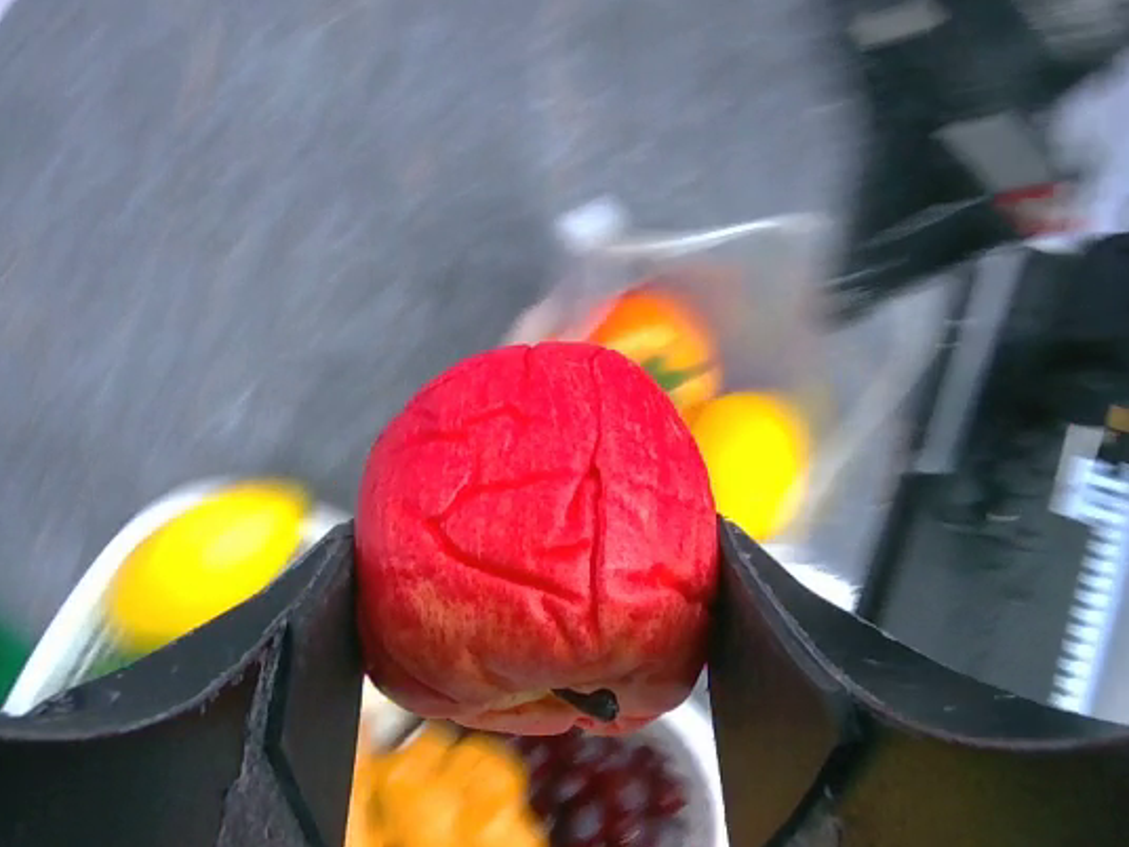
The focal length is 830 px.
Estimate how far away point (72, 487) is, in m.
0.519
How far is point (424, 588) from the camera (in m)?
0.117
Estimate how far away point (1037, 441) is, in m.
0.519
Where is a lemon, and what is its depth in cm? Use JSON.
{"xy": [213, 555], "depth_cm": 38.4}
